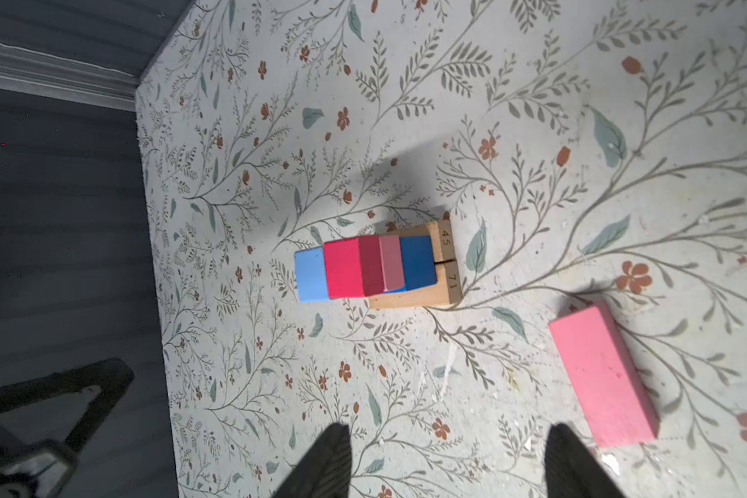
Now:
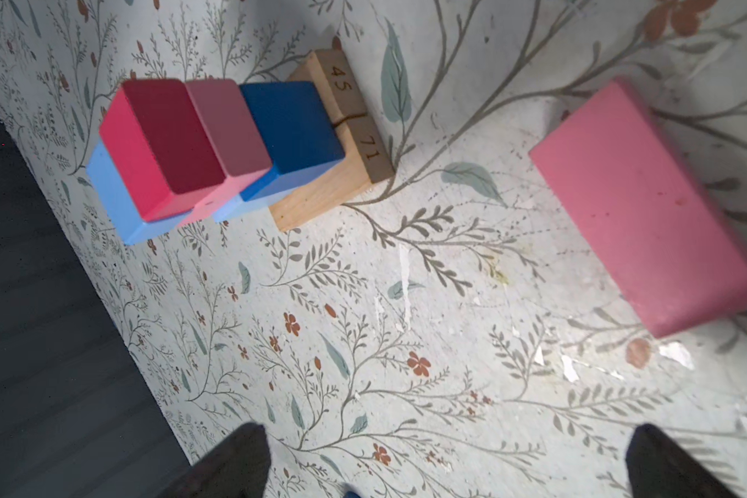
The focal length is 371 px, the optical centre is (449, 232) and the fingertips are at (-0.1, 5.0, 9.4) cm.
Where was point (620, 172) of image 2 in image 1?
[593, 351]
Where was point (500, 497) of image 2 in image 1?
out of view
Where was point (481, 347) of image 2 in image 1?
[490, 427]
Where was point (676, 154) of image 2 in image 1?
[623, 350]
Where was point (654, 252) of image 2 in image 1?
[604, 398]
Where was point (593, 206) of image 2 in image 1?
[577, 363]
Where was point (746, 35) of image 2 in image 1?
[661, 304]
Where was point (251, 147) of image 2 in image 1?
[398, 273]
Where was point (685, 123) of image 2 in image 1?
[630, 334]
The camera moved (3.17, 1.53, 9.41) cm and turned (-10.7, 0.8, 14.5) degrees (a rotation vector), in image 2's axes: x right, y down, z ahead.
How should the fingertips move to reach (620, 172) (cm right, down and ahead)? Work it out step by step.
Match in image 1: (593, 351)
Lens distortion: small, but non-square pixels can throw off triangulation
Estimated depth ≈ 9.3 cm
Right of the camera = (x - centre x) * depth / focal length = (620 - 449) * 9.3 / 371 = 4.3 cm
Down from the camera = (y - centre y) * depth / focal length = (172 - 232) * 9.3 / 371 = -1.5 cm
From the fingertips = (right, down, depth) - fingertips = (4.3, -1.5, 9.3) - (-0.1, 5.0, 9.4) = (4.4, -6.5, -0.1) cm
Between the fingers? no
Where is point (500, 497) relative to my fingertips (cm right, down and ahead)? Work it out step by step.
Match in image 1: out of view, so can't triangulate
Estimated depth ≈ 18.3 cm
Right of the camera ≈ 2.6 cm
Down from the camera ≈ 12.3 cm
From the fingertips = (right, down, depth) - fingertips = (2.6, 12.3, 18.3) - (-0.1, 5.0, 9.4) = (2.7, 7.3, 8.9) cm
Between the fingers? no
